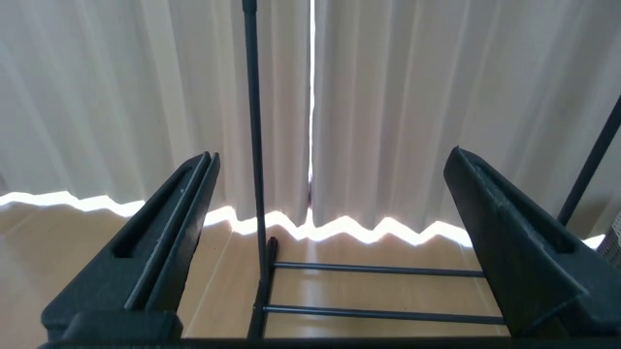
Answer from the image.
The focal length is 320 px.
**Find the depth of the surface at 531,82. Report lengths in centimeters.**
approx. 85.4 centimeters

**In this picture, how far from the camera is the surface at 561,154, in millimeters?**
approx. 949 millimeters

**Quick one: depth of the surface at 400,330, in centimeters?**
approx. 84.3 centimeters

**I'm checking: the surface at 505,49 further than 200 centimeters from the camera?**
nope

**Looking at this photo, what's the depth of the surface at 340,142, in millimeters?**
approx. 1016 millimeters

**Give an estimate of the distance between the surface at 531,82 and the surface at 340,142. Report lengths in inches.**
approx. 21.6 inches

